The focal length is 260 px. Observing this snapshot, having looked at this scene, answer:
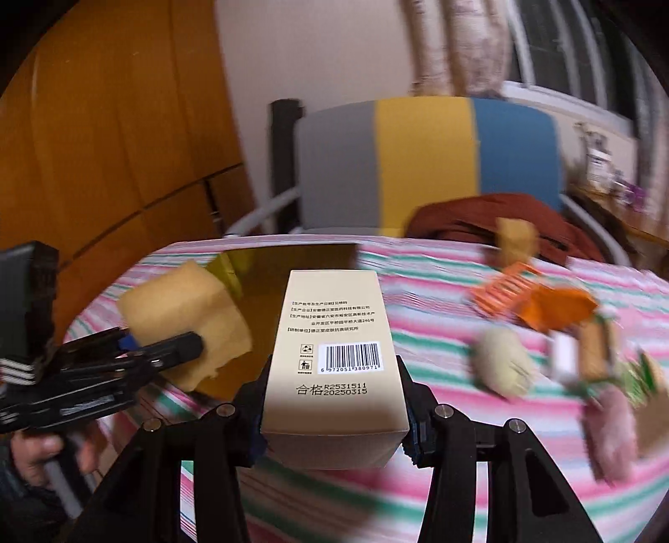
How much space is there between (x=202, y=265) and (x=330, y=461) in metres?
0.581

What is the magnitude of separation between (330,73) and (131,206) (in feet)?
3.573

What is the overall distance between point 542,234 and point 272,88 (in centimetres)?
141.4

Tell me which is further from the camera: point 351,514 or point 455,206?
point 455,206

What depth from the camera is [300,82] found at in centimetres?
98.7

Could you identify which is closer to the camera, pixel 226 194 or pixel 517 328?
pixel 517 328

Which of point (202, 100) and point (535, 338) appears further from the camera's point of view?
point (202, 100)

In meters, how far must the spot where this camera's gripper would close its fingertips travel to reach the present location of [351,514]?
0.130

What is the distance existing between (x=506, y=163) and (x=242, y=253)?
3.007ft

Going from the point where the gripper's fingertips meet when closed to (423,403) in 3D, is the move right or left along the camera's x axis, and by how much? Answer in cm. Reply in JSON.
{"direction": "right", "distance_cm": 3.1}

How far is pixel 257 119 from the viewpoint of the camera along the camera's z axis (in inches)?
46.59

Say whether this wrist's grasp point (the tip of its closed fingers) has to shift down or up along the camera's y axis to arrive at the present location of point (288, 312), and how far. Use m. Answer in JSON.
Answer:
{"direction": "up", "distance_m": 0.027}

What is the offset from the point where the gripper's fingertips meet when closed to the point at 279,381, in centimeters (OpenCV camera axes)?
(-2.1, -0.4, -4.0)

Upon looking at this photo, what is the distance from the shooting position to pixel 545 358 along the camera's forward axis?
0.212 meters

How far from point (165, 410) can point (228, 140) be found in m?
1.465

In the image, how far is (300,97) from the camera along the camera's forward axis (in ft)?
3.412

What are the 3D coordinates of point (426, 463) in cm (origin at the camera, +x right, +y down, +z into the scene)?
(2.9, 5.3, 6.4)

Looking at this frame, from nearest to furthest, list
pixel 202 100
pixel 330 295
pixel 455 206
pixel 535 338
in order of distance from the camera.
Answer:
pixel 330 295 < pixel 535 338 < pixel 455 206 < pixel 202 100

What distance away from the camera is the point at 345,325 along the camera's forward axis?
11.2 cm

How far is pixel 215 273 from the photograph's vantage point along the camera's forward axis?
431mm

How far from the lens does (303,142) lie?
3.202ft

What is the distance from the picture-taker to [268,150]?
4.236ft

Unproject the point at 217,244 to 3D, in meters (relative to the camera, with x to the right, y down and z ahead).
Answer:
(-0.320, -0.134, 0.651)

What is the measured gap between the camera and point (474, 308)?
296 mm

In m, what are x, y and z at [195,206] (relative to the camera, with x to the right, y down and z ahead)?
(-0.683, -0.428, 1.087)

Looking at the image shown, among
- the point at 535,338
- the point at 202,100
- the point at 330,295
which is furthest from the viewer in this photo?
the point at 202,100

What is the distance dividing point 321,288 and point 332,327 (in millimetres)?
28
